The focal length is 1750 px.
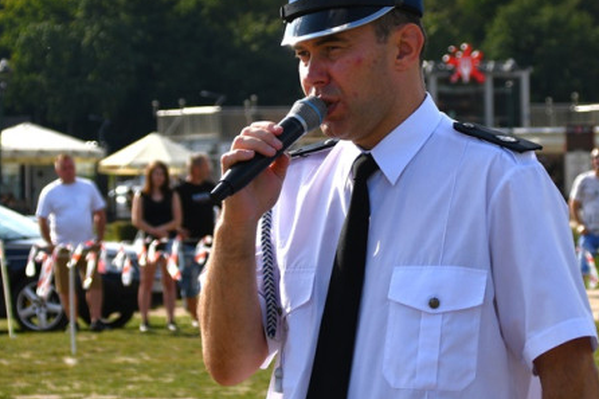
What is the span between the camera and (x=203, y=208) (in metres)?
18.5

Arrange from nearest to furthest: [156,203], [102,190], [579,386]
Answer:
[579,386] < [156,203] < [102,190]

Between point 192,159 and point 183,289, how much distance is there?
4.73ft

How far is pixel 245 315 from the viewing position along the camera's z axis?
11.1 feet

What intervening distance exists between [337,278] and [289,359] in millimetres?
205

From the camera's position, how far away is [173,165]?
163ft

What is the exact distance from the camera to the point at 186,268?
1836 centimetres

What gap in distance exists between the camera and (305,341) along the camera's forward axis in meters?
3.36

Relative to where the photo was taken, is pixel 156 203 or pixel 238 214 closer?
pixel 238 214

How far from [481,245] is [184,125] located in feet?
238

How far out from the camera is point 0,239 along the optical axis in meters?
18.9

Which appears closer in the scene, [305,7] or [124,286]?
[305,7]

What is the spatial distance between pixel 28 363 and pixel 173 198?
12.0ft

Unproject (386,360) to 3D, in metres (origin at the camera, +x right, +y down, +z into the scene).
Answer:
(0.16, 0.29, 3.22)

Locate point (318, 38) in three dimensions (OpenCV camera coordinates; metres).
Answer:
(0.04, -0.31, 3.36)

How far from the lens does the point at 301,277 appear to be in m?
3.40

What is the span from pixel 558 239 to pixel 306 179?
57 centimetres

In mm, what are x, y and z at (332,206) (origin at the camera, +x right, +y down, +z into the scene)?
(65, 13, 3435)

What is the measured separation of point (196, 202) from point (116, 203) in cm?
3877

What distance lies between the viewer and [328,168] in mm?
3500

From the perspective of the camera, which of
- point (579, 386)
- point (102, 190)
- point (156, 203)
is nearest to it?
point (579, 386)

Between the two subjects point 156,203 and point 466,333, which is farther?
point 156,203

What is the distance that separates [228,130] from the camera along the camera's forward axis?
7395 cm
